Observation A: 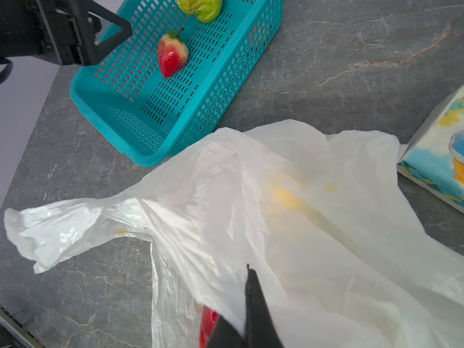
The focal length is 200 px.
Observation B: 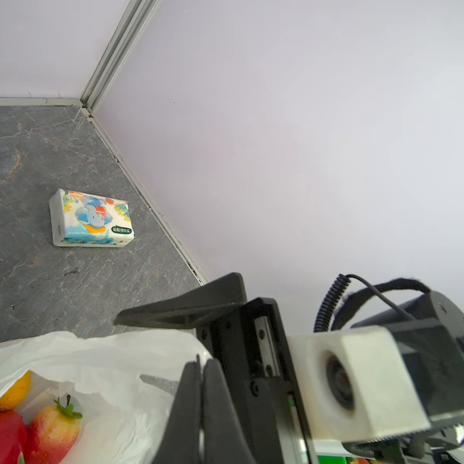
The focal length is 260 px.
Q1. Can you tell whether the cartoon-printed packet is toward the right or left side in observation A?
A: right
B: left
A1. A

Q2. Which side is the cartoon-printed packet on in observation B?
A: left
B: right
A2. A

